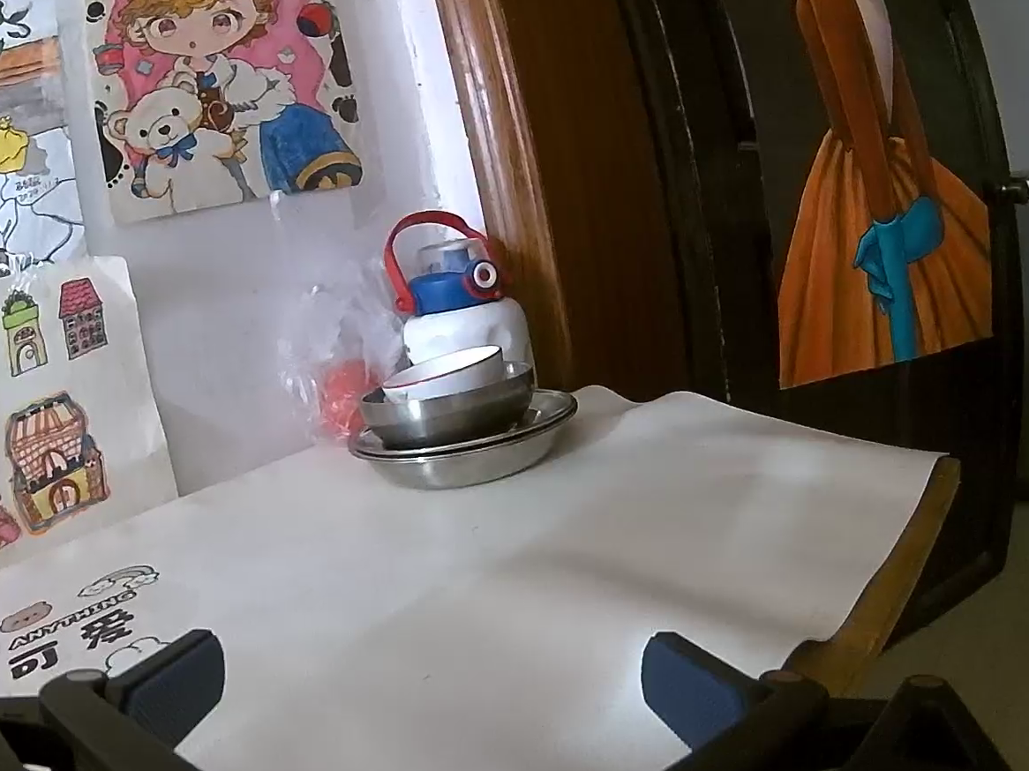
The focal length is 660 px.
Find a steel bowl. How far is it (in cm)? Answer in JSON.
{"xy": [476, 413], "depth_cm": 42.3}
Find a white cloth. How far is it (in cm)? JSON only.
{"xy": [432, 652], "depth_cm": 25.7}
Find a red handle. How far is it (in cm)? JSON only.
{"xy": [452, 221], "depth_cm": 59.3}
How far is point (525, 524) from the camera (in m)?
0.353
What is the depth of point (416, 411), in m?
0.425
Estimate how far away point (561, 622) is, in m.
0.255
